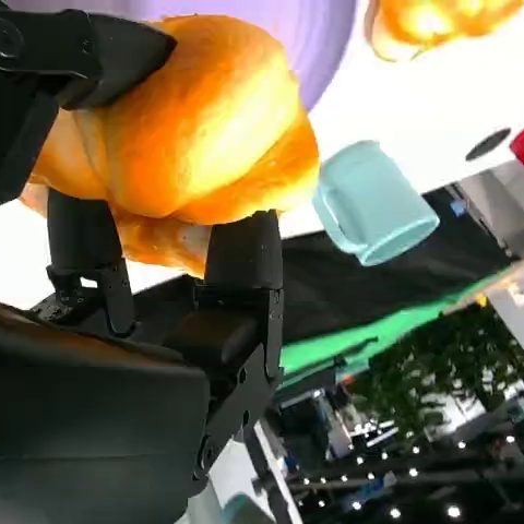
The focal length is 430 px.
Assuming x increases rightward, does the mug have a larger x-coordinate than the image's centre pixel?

yes

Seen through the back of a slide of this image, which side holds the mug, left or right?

left

